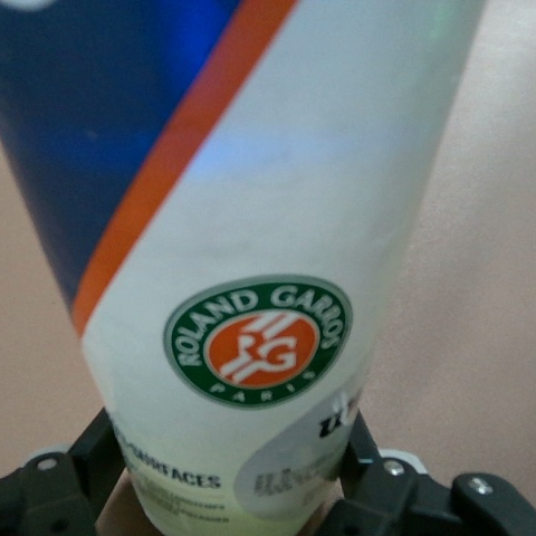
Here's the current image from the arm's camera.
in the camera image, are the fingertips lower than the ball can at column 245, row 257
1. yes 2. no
1
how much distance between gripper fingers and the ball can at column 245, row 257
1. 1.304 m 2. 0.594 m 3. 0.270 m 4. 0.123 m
4
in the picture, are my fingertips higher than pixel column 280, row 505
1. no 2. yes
2
